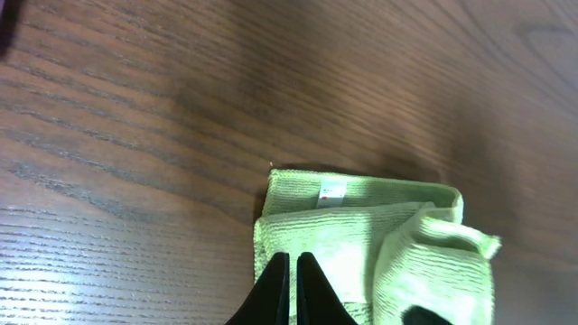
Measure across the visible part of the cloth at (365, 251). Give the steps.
Physical size ≈ 12.5 cm
Opposite edges: (254, 242), (489, 262)
Size in pixels = √((489 - 254)² + (262 - 242)²) = 236 px
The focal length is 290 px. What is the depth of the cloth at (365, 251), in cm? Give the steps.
Distance = focal length × physical size / size in pixels = 290 × 12.5 / 236 = 15.4 cm
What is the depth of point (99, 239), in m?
0.15
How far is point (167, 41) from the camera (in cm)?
16.2
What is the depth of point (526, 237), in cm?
31.9
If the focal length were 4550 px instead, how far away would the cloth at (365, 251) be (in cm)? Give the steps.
Distance = focal length × physical size / size in pixels = 4550 × 12.5 / 236 = 241.0 cm
